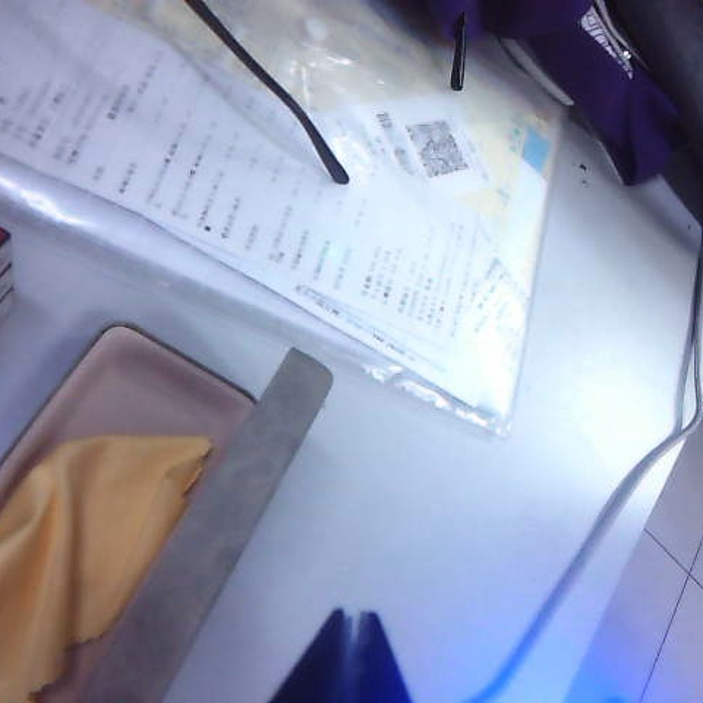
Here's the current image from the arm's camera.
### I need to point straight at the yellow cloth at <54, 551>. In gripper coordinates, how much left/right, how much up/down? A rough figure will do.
11 cm left, then 8 cm down

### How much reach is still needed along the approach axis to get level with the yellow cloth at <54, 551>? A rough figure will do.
around 9 cm

